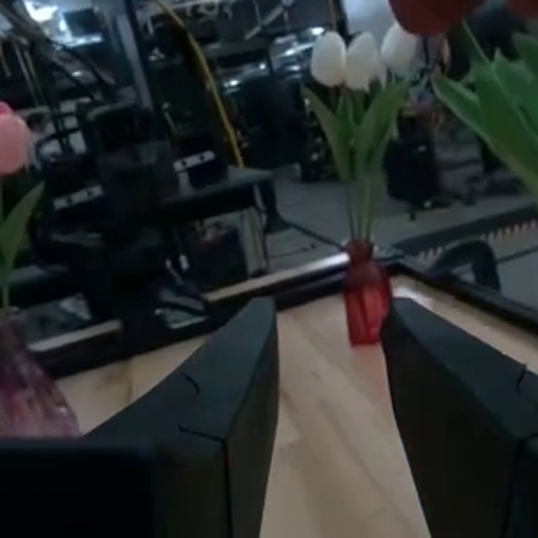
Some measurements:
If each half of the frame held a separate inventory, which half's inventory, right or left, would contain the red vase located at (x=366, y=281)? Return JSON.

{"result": "right"}

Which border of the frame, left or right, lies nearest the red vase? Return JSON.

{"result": "right"}

